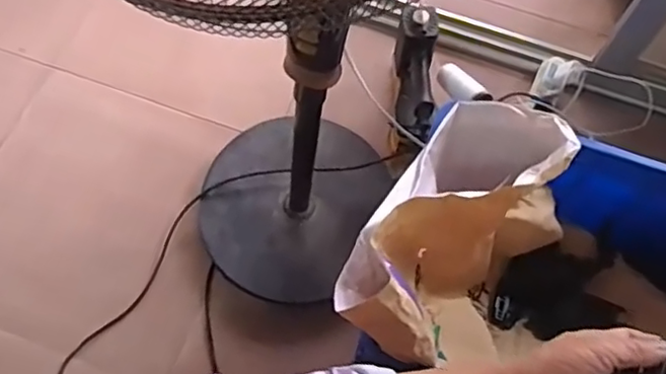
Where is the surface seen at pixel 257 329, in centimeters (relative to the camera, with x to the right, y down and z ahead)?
(-12.6, 24.1, 106.5)

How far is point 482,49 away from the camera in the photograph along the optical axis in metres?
1.26

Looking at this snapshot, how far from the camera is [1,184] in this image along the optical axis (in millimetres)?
1155

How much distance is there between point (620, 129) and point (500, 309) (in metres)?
0.47

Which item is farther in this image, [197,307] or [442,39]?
[442,39]

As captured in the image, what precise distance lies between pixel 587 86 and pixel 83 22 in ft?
3.46

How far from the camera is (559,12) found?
140.7cm

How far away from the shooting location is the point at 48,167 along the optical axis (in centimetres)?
118.0

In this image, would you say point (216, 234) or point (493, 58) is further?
point (493, 58)

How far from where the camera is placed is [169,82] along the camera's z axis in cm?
130.9

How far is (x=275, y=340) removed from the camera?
1052 millimetres

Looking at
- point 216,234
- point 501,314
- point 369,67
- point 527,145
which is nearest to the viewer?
point 527,145

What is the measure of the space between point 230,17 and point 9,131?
35.56 inches

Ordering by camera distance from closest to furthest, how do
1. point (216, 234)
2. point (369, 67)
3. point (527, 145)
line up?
point (527, 145) → point (216, 234) → point (369, 67)

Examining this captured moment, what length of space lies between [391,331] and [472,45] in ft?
2.47

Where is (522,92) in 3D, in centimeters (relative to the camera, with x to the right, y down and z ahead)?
(38.1, -18.9, 124.5)

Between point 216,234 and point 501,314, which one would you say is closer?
point 501,314

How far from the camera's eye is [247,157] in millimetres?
1185

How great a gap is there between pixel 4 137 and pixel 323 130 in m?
0.61

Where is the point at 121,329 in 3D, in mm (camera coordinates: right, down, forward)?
(-359, 242, 1075)

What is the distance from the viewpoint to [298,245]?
1066 millimetres

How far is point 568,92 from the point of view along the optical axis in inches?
47.55

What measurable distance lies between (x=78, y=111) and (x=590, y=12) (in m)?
1.10
